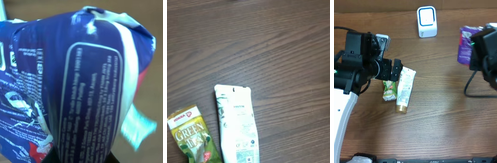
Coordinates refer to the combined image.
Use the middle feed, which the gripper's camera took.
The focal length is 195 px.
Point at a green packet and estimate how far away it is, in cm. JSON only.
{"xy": [195, 153], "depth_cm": 29.5}
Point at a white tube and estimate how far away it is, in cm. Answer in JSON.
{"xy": [238, 140], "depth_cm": 31.8}
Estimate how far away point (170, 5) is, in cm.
37.4
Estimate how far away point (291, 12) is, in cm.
40.5
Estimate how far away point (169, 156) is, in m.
0.33
